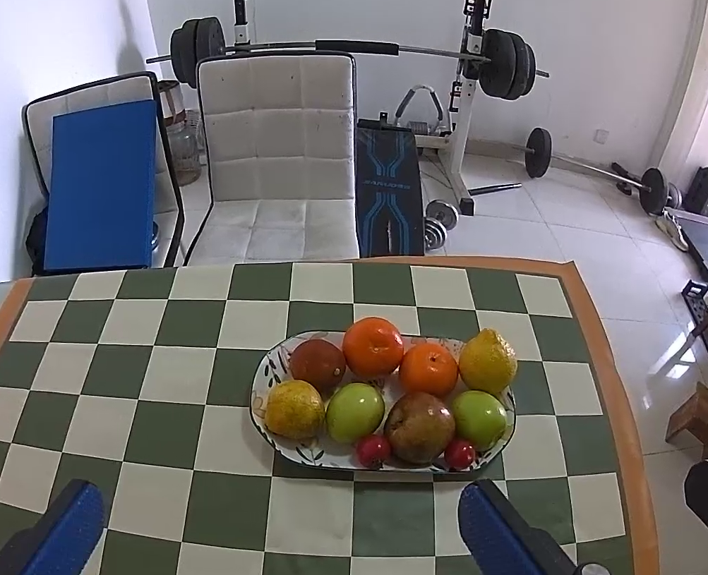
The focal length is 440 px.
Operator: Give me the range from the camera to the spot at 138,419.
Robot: About 40.9 centimeters
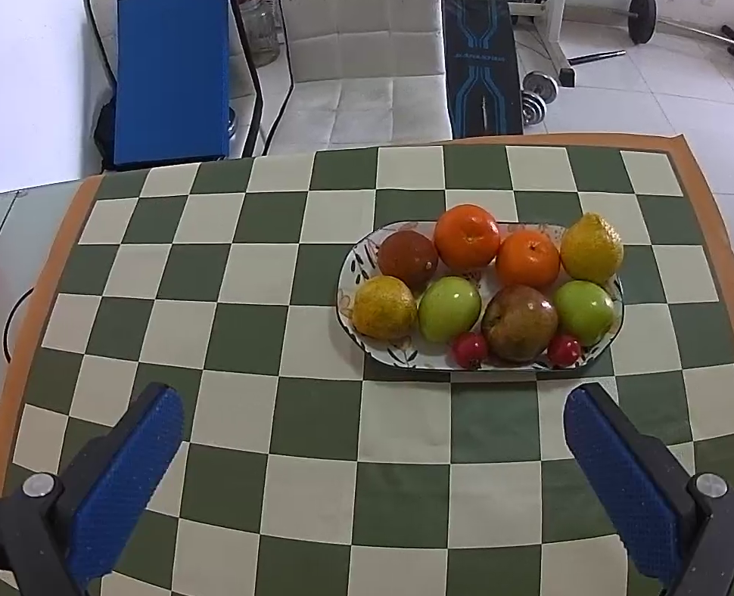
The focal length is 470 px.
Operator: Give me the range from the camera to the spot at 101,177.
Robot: About 59.3 centimeters
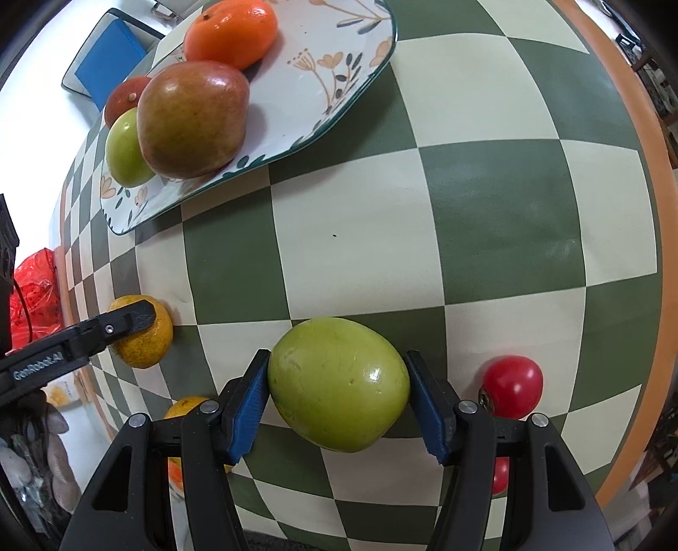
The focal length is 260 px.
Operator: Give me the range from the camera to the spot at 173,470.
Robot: About 15.3 centimeters
